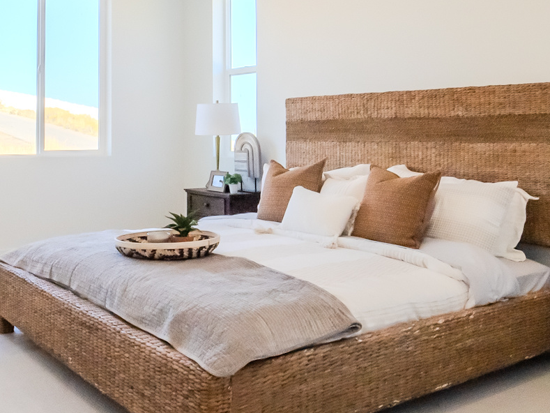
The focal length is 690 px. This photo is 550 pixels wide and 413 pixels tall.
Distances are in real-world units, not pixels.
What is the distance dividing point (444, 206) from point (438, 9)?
127 centimetres

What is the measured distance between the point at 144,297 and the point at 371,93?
2.49 m

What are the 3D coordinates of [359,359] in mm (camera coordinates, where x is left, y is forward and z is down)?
(-286, 2573, 546)

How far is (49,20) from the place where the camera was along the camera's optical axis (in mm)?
5677

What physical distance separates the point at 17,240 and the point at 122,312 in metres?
3.31

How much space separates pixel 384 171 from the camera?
3.76 meters

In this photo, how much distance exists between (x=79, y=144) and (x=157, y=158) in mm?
753

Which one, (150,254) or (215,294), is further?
(150,254)

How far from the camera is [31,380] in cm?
306

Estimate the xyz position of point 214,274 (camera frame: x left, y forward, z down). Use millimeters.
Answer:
(255, 2769, 270)

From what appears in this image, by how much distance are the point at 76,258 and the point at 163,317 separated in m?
0.87

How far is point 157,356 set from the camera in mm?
2344

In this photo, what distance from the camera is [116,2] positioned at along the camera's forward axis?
5933mm

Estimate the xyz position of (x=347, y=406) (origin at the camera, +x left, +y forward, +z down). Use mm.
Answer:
(-242, 2563, 710)

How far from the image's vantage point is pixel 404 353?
2740mm

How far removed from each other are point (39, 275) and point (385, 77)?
8.20 feet

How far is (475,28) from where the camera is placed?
4009 millimetres

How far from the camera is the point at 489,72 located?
3969 mm

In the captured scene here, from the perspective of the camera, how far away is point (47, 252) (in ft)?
10.9

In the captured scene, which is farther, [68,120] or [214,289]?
[68,120]

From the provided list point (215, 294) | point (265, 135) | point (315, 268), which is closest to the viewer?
point (215, 294)

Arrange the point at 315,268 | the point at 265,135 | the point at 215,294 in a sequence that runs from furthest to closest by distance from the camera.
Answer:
the point at 265,135, the point at 315,268, the point at 215,294
